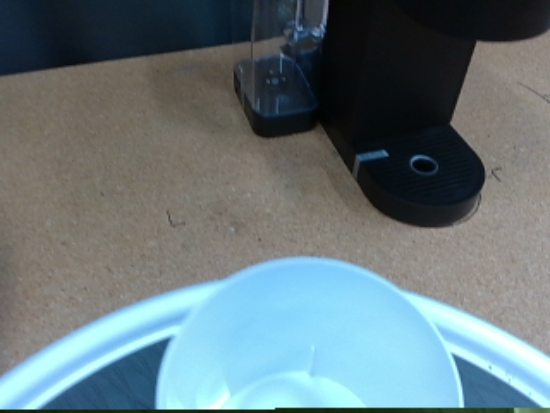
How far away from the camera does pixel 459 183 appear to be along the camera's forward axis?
50.6 centimetres

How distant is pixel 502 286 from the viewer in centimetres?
46.0

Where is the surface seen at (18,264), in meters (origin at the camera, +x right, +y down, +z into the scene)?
(-0.230, 0.050, 0.460)

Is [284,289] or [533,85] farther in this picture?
[533,85]

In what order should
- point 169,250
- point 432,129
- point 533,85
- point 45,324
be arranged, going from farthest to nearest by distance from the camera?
1. point 533,85
2. point 432,129
3. point 169,250
4. point 45,324

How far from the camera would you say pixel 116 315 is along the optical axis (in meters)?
0.21

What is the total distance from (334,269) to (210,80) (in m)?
0.56

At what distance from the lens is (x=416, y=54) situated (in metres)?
0.48

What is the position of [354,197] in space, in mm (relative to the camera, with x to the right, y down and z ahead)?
(72, -9, 530)

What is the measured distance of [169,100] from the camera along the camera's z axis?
0.63m

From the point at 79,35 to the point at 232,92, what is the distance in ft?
0.69

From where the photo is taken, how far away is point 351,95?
510 mm

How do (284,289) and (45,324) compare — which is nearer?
(284,289)

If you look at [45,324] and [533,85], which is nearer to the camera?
[45,324]

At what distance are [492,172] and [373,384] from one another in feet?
1.45

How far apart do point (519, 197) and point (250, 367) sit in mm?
439

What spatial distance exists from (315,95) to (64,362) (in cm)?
43.0

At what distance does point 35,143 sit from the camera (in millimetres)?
571

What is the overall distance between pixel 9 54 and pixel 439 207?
21.62 inches

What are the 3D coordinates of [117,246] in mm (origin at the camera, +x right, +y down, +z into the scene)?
(-149, 37, 476)

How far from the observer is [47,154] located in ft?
1.84

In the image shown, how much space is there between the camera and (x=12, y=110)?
610 millimetres

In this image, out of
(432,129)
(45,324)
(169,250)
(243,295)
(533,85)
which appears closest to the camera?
(243,295)
